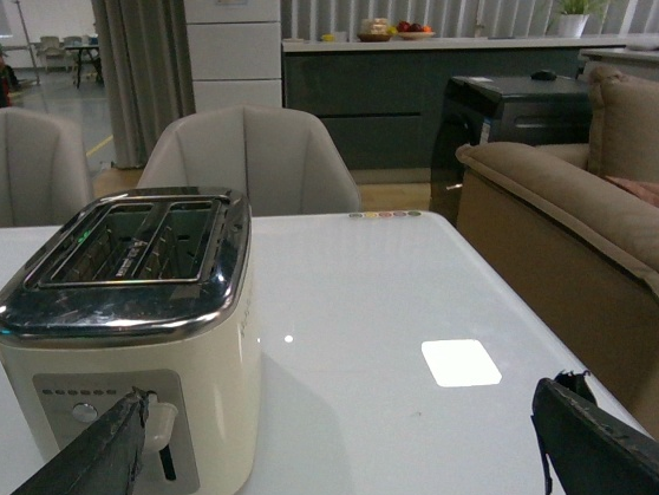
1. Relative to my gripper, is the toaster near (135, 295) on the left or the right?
left
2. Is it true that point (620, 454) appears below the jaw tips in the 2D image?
yes
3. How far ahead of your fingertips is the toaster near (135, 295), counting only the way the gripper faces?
15.8 cm
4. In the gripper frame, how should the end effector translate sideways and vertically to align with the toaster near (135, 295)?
left 9.4 cm; down 7.0 cm
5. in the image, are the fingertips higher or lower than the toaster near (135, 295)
lower
